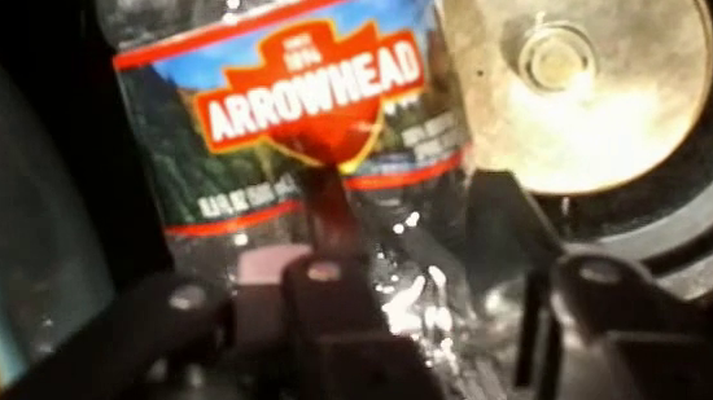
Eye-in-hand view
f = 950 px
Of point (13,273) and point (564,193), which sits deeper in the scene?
point (564,193)

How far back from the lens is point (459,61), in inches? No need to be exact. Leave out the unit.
9

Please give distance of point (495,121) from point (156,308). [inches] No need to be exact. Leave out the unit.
5

